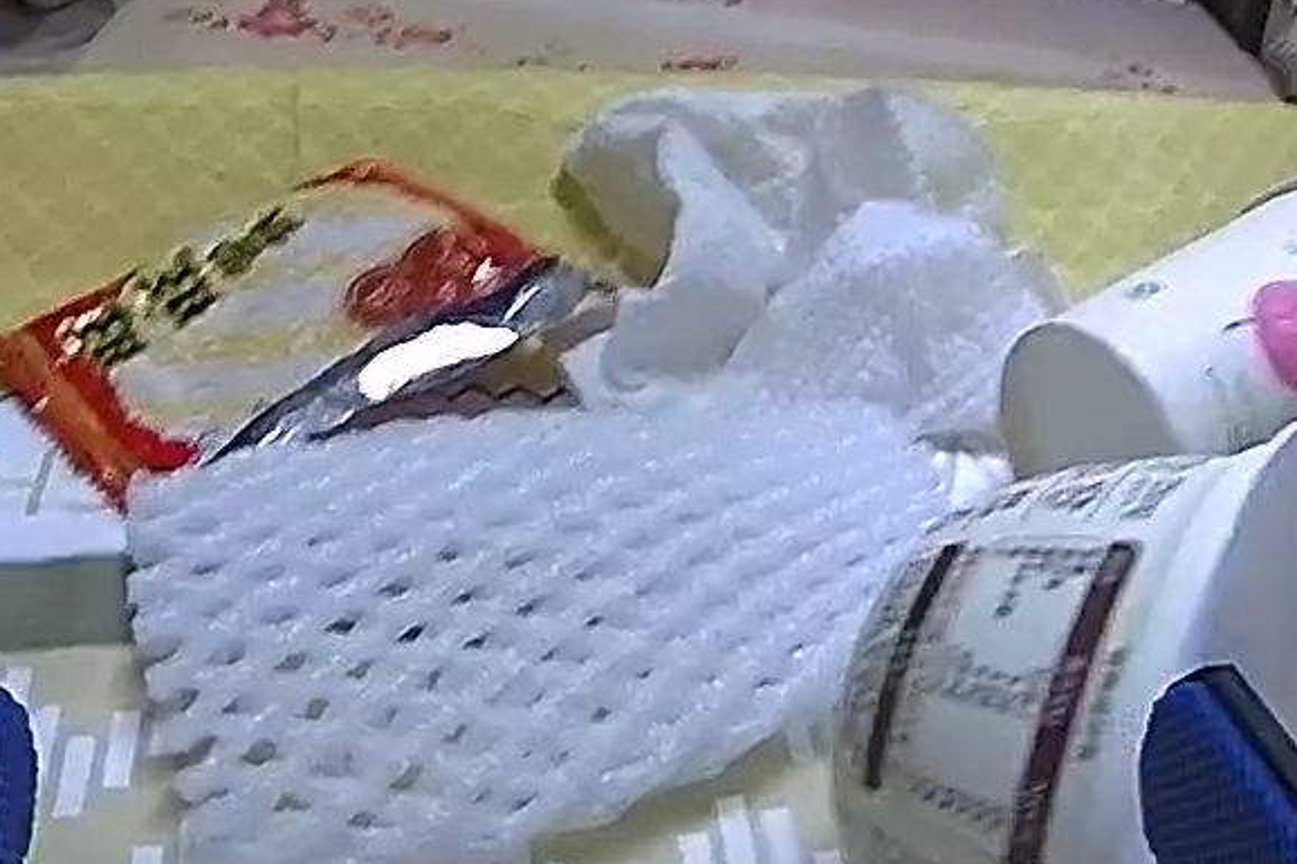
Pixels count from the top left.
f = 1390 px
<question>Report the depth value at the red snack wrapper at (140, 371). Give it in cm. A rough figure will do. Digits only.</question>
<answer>28</answer>
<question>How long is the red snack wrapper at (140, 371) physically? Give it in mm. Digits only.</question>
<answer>103</answer>
